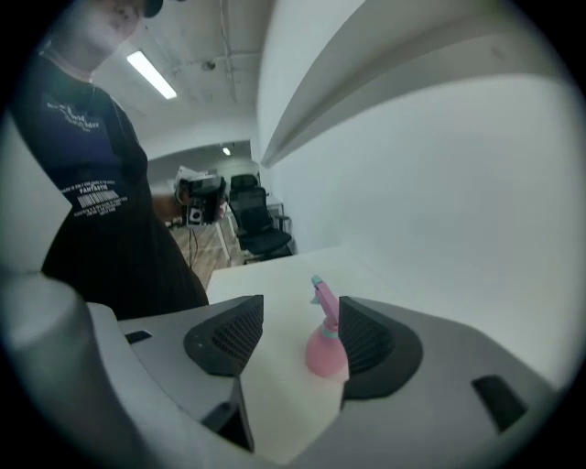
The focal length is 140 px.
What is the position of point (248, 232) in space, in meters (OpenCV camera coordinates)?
(-0.548, 0.008, 1.515)

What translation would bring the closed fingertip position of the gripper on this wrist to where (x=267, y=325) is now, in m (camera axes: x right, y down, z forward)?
(-0.064, 0.177, 0.188)

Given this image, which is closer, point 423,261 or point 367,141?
point 423,261

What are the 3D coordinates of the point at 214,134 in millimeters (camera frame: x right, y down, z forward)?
(-1758, -2084, 2335)

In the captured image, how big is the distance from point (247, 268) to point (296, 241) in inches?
36.80

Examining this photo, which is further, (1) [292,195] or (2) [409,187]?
(1) [292,195]

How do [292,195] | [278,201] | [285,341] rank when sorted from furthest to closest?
[278,201] → [292,195] → [285,341]

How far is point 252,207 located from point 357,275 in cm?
137.6

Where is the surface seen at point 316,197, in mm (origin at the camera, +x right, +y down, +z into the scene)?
(117, -204, 807)

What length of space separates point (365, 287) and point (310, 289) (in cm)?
17.2

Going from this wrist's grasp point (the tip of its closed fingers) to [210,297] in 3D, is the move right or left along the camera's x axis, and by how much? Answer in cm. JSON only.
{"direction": "left", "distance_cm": 27.0}

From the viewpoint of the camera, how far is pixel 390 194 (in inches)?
13.12

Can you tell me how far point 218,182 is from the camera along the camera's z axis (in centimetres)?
23.1

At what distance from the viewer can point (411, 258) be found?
294mm

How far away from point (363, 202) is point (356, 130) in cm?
25.4

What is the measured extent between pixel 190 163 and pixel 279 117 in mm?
5308

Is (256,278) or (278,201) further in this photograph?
(278,201)

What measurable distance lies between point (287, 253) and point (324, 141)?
1.35m

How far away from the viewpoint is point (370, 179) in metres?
0.39

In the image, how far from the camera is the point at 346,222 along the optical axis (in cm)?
56.2

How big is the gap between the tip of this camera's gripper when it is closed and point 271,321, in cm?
26.9

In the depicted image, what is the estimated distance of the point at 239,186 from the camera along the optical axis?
4.727 feet

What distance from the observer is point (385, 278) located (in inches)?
15.47

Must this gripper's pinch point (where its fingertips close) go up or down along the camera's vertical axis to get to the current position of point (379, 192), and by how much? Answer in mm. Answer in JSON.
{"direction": "up", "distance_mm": 169}

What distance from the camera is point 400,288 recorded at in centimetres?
33.2

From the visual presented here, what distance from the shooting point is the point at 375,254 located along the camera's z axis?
0.42 m

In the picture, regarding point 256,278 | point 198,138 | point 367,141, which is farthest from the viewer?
point 198,138
